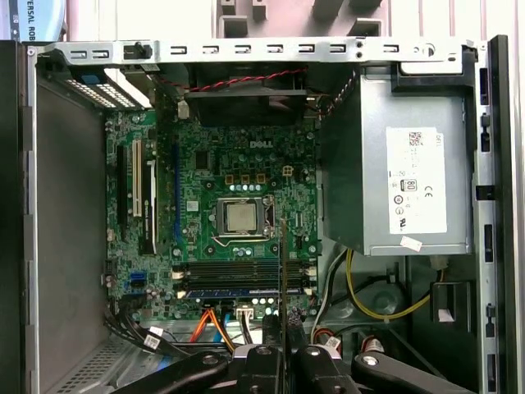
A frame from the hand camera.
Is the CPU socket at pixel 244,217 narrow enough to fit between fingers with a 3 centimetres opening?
nope
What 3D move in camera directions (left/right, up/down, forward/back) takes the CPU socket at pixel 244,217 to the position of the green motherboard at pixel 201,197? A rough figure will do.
left by 5 centimetres; up by 2 centimetres; forward by 1 centimetre
